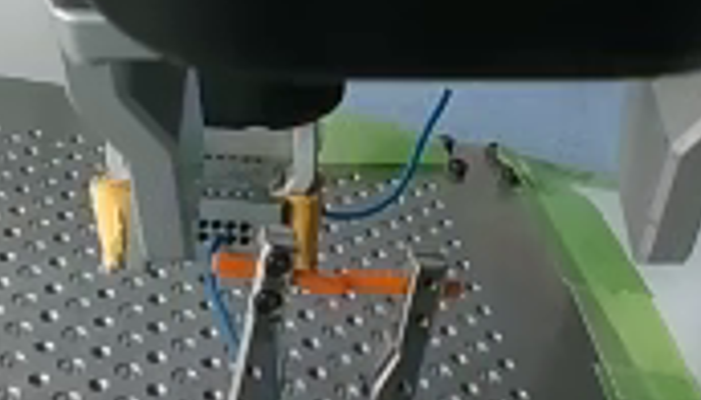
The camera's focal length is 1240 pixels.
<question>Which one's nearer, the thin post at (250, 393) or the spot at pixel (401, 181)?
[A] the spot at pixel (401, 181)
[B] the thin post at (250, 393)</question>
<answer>B</answer>
